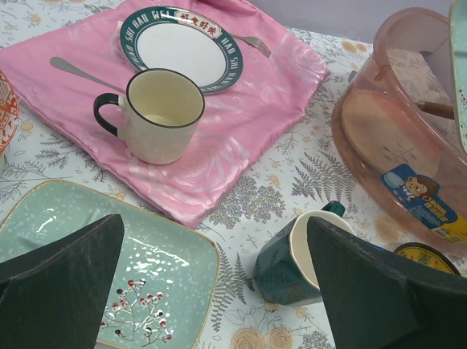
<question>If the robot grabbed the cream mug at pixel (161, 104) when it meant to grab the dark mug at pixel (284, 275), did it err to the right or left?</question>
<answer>left</answer>
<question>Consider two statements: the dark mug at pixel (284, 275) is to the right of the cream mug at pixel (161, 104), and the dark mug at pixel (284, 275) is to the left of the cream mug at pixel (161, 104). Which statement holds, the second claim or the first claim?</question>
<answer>the first claim</answer>
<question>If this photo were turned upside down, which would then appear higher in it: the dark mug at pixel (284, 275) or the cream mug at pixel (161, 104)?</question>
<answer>the dark mug</answer>
